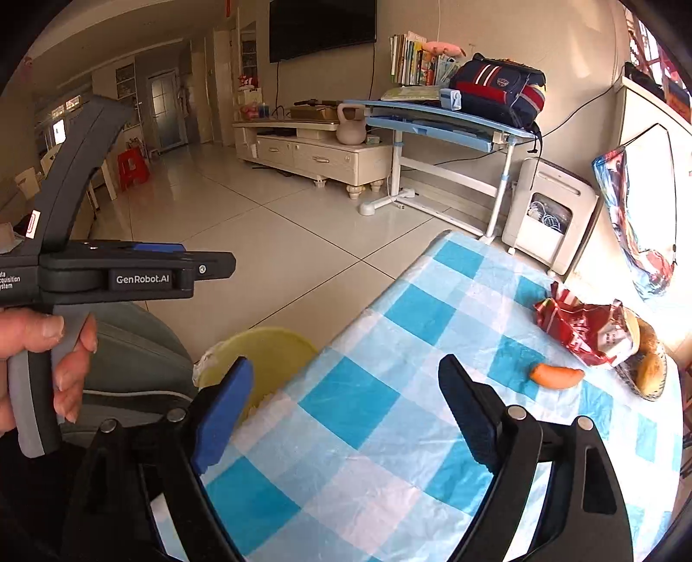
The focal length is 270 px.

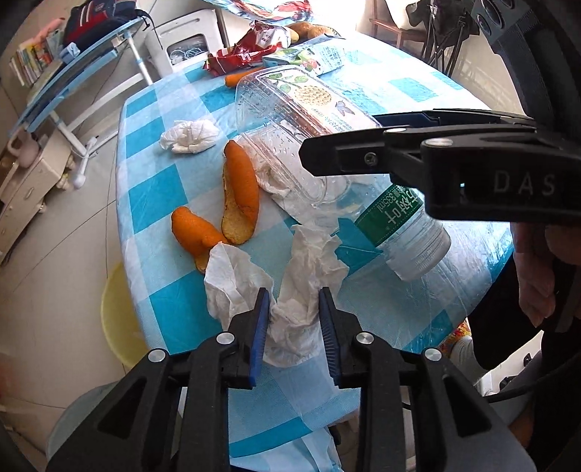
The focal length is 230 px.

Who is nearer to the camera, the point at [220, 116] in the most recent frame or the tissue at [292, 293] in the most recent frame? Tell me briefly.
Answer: The tissue at [292, 293] in the most recent frame, by the look of it.
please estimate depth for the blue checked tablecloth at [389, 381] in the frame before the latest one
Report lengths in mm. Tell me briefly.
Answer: It's roughly 198 mm from the lens.
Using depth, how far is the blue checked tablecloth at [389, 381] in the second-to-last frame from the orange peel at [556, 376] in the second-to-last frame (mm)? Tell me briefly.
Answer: Looks like 155 mm.
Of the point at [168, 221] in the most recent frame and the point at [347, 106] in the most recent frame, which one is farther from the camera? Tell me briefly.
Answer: Looks like the point at [168, 221] in the most recent frame.
